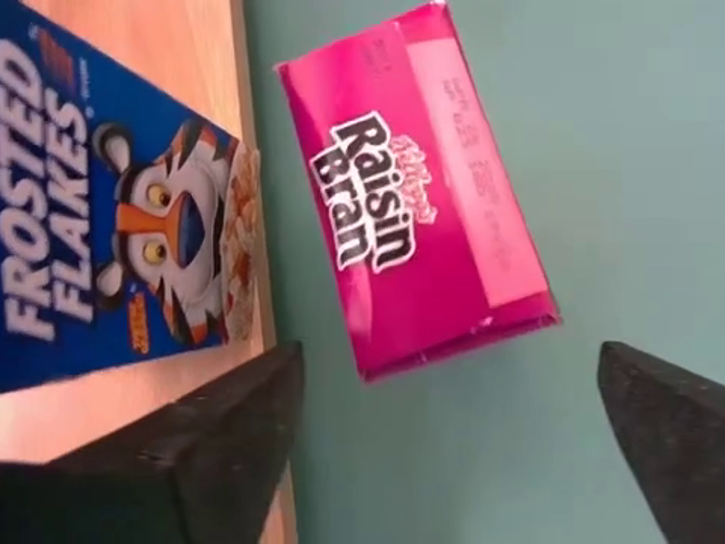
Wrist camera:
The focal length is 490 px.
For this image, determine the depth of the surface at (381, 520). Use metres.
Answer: 0.222
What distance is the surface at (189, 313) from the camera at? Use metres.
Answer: 0.148
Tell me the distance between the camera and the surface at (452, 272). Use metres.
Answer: 0.094
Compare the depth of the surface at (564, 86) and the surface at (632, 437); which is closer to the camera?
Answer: surface at (632, 437)
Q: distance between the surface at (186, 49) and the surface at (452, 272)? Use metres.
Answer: 0.178
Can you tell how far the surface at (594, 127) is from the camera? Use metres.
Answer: 0.210
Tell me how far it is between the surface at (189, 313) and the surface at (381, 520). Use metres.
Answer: 0.139
